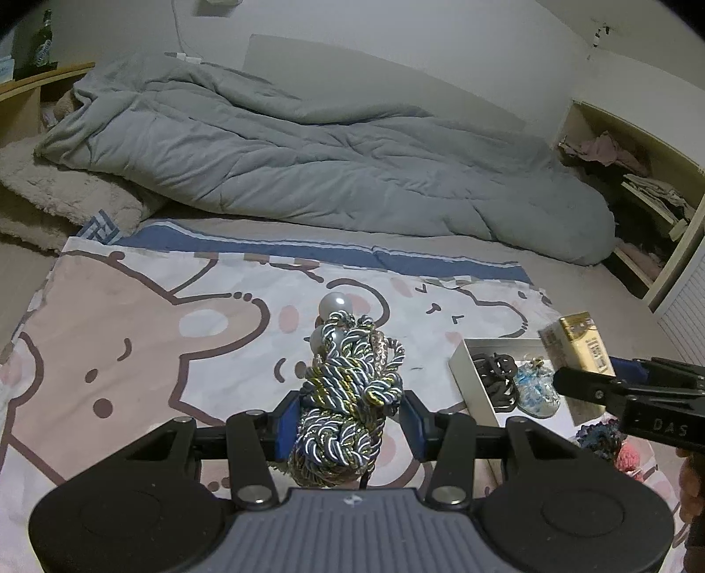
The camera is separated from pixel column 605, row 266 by 102 cm.
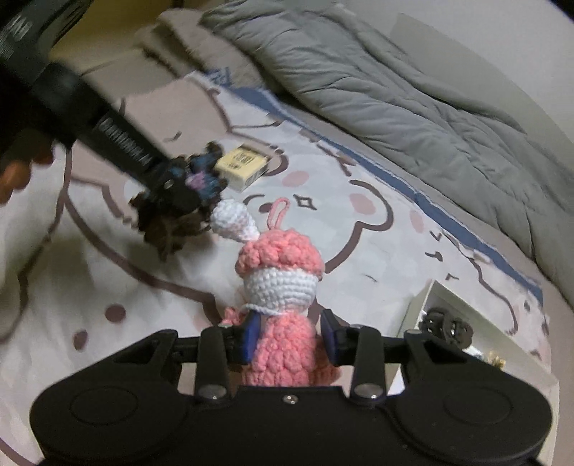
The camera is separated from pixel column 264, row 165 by 36 cm.
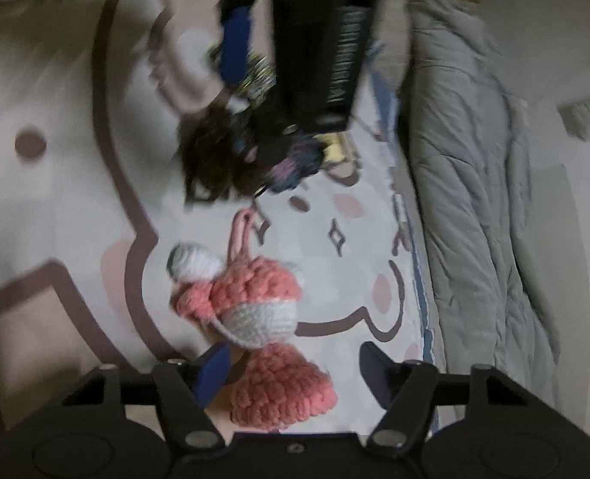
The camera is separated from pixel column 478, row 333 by 53 cm.
